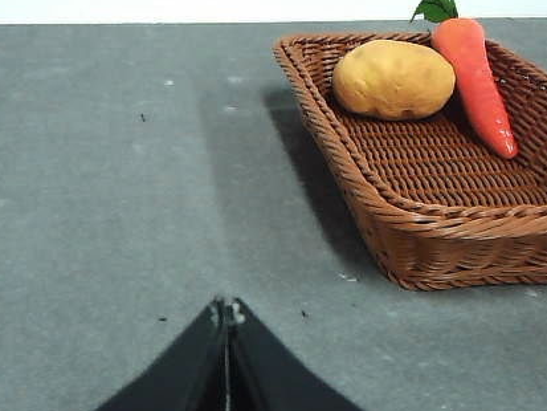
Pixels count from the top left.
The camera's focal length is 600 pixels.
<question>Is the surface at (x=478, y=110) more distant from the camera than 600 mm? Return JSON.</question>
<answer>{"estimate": false}</answer>
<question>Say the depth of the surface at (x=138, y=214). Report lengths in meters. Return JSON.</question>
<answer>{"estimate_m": 0.369}</answer>
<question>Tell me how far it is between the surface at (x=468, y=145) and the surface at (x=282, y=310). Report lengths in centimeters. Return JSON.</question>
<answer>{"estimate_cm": 23.2}</answer>
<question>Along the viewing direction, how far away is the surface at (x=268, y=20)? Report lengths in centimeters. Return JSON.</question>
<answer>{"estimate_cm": 74.8}</answer>
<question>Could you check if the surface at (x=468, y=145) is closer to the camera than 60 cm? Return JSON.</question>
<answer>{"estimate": true}</answer>
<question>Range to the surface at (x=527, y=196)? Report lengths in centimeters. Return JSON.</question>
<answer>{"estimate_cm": 40.9}</answer>
